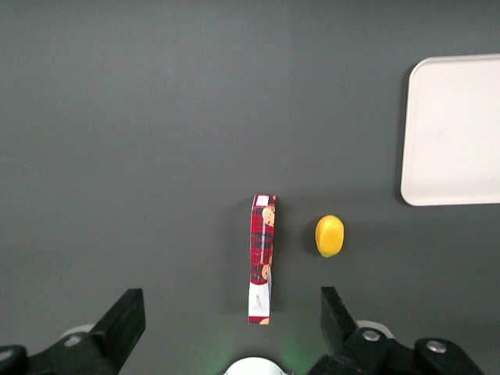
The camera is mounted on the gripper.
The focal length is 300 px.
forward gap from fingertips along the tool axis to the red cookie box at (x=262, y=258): 0.36 metres
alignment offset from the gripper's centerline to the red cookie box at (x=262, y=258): Right: 0.03 metres, down: 0.13 metres
